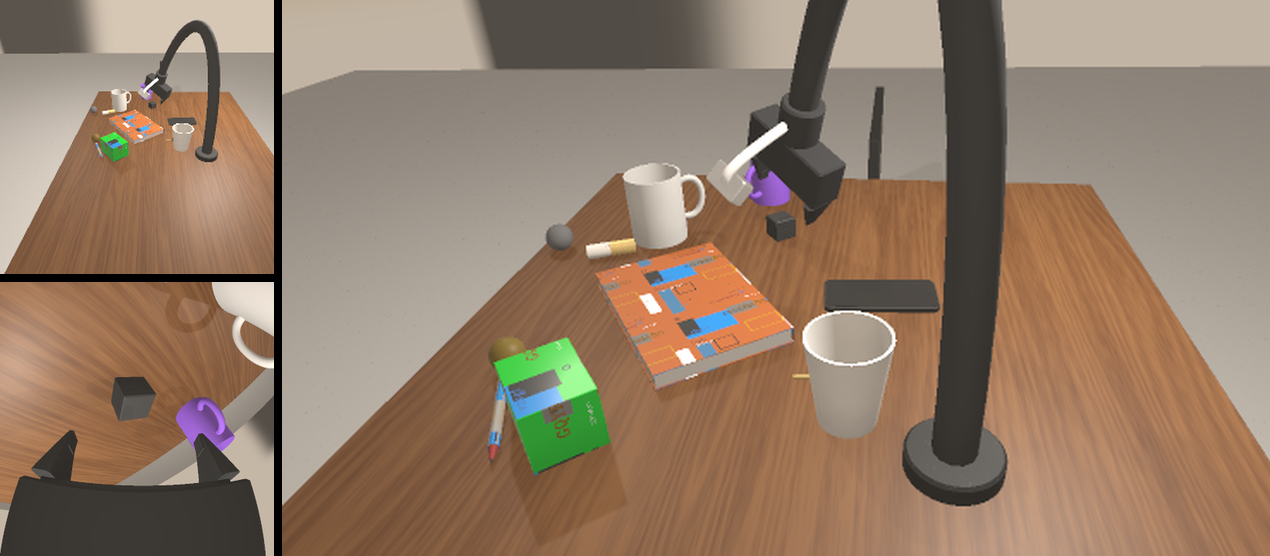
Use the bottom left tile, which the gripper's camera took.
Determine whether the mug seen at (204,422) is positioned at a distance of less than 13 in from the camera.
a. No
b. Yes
b
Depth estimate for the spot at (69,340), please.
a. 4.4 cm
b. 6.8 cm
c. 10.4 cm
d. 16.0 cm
c
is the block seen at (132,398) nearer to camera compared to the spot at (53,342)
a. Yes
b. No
b
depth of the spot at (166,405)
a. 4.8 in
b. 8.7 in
b
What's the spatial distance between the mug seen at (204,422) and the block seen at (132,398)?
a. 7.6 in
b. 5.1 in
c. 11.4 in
b
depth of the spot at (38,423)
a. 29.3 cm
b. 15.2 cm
b
